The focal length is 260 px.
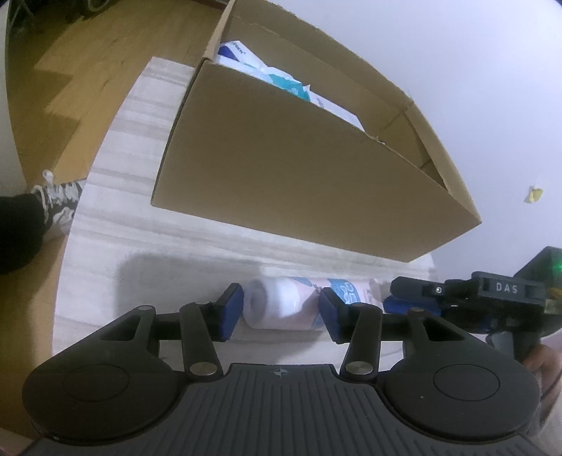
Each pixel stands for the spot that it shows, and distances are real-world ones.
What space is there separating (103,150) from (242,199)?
0.130 metres

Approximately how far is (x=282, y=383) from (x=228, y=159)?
4.99 inches

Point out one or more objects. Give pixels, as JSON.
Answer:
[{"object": "pale striped table", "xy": [116, 224]}, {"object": "wood floor", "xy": [87, 70]}, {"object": "plain white wall", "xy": [474, 70]}]

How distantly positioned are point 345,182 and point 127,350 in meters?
0.157

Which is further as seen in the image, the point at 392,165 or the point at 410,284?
the point at 410,284

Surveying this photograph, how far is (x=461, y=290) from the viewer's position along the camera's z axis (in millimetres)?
191

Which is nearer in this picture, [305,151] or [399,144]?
[305,151]

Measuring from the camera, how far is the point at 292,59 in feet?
0.903

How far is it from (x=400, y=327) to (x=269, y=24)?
31.6 centimetres

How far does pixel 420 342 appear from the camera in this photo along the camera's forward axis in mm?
72

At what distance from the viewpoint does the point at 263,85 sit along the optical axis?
10.6cm

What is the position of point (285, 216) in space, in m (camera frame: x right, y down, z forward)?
(-0.002, -0.016, 0.213)

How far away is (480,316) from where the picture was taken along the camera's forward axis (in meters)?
0.190

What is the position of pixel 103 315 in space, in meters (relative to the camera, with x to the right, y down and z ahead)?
(-0.114, 0.049, 0.132)

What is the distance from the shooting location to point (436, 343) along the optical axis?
0.068 m

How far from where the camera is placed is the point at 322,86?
0.309 metres

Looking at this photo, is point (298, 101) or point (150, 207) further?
point (150, 207)

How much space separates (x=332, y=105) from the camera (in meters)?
0.318
